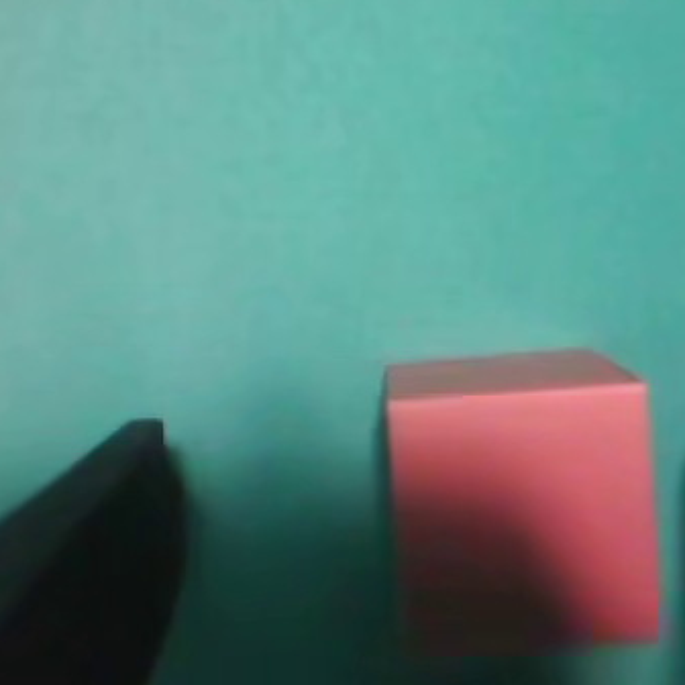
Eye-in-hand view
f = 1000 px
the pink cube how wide Just about 3 cm.
